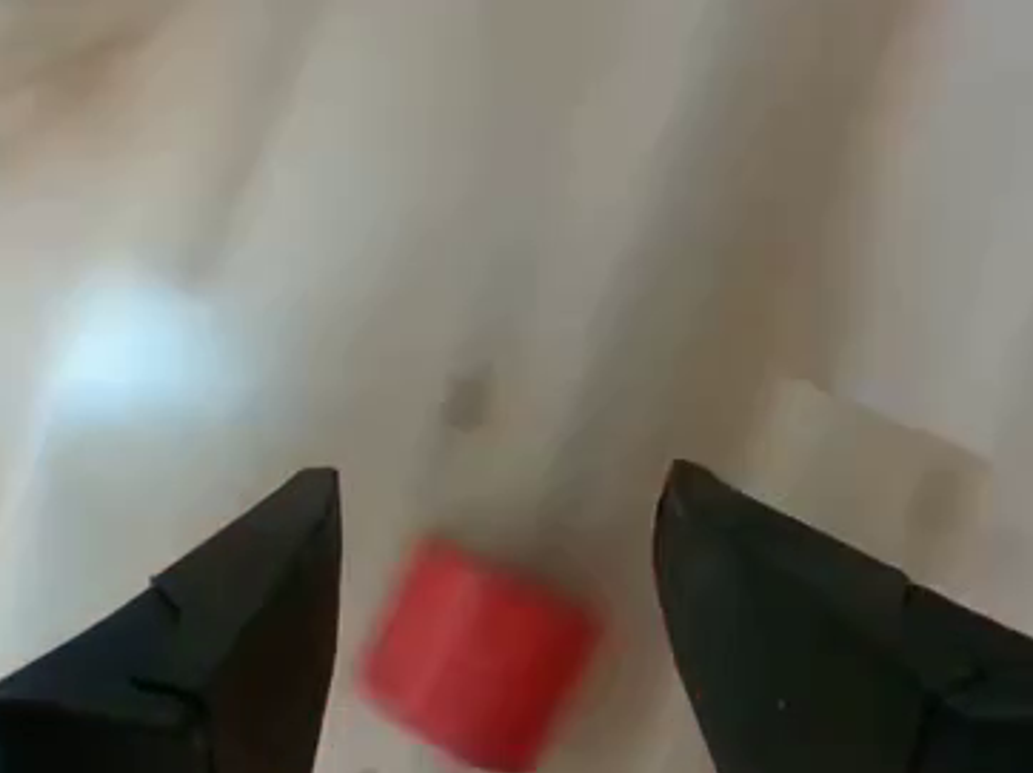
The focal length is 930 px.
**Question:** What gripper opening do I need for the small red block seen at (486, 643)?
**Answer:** 35mm

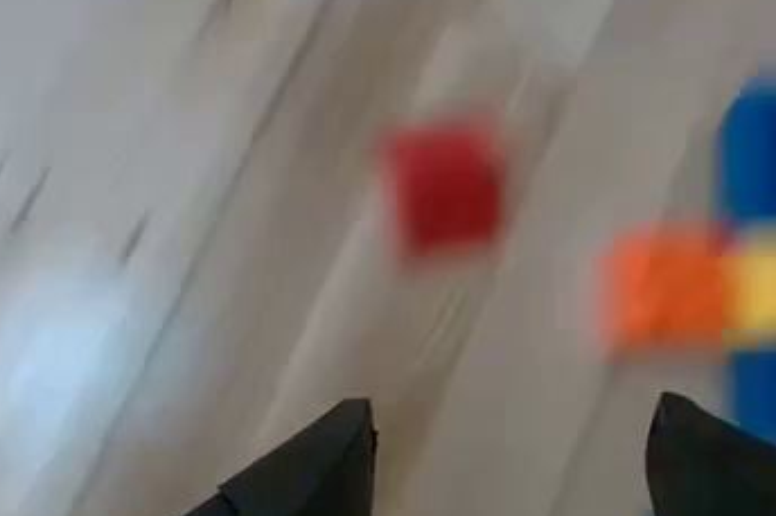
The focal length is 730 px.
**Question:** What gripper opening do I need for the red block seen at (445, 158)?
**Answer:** 34mm

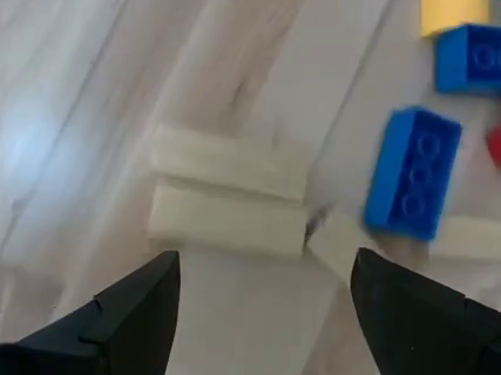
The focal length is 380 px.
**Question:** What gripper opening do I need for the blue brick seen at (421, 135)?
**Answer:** 37mm

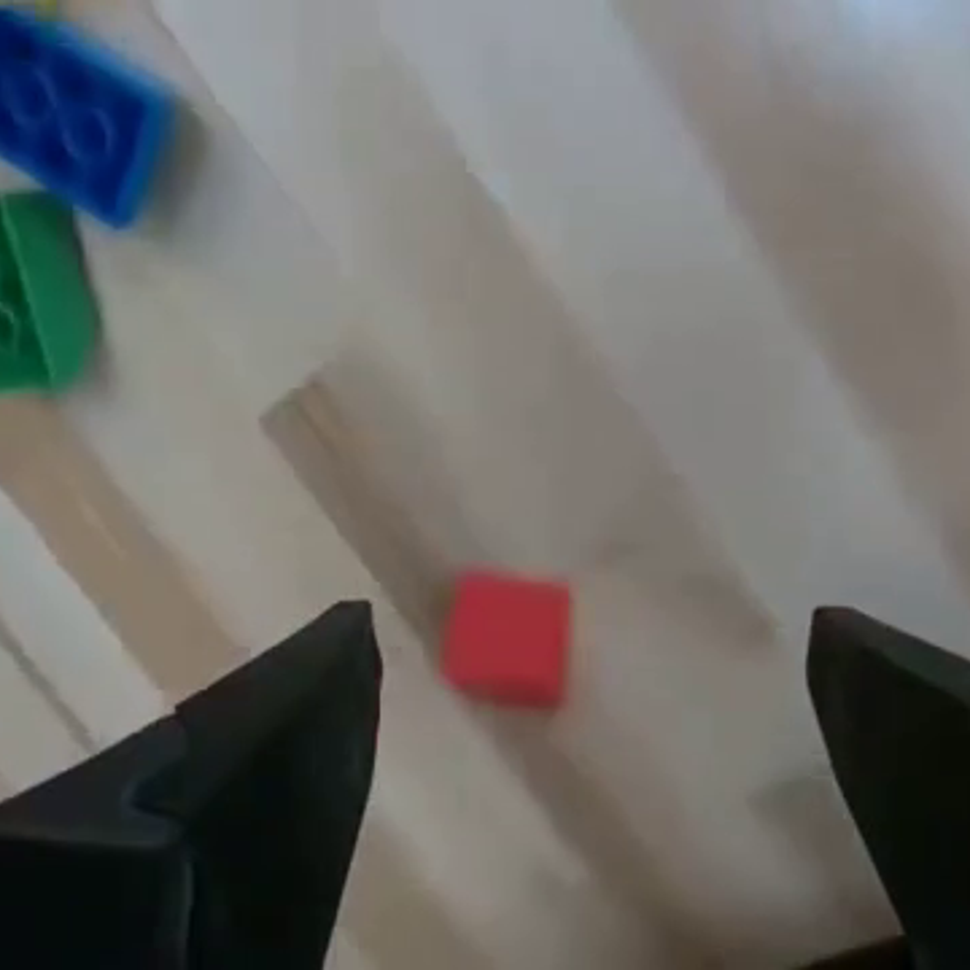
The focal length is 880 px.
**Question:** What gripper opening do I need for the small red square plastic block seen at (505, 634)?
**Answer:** 31mm

